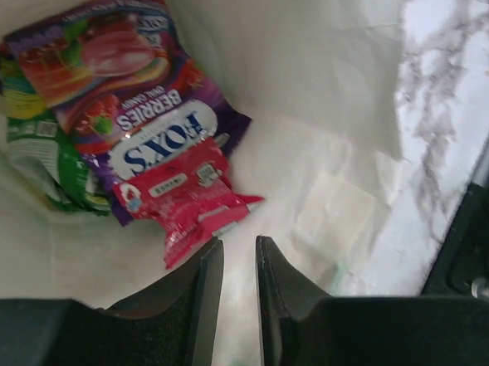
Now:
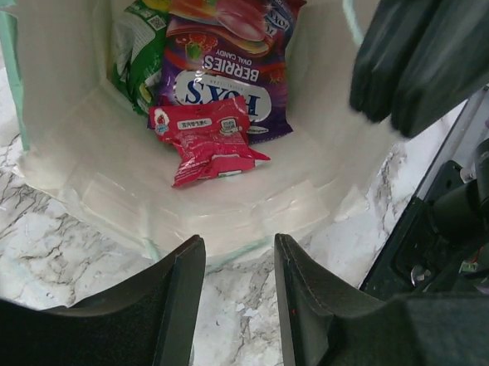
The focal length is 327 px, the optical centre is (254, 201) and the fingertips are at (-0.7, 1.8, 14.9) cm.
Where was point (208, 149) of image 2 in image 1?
[191, 213]
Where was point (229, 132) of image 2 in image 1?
[209, 180]
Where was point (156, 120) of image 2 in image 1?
[125, 197]
